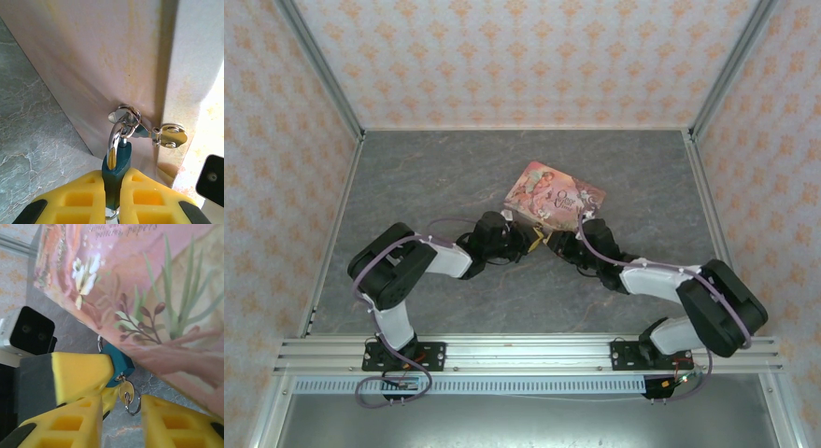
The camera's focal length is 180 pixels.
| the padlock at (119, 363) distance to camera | 0.121 m |
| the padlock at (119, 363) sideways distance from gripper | 0.002 m to the left |
